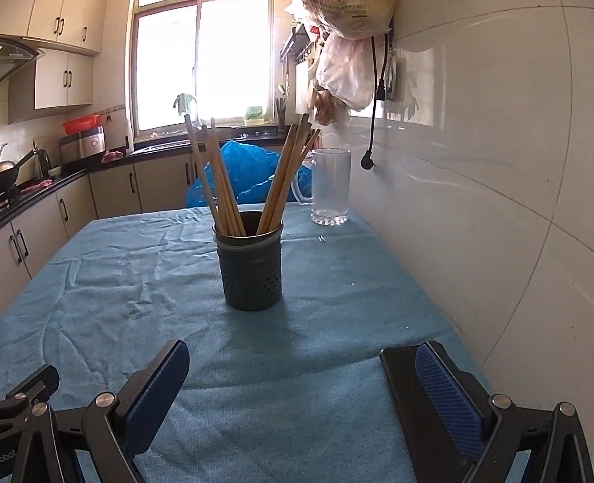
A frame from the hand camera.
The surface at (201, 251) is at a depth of forty-five centimetres.
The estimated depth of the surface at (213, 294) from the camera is thirty-five centimetres.
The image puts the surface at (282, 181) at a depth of thirty-one centimetres.
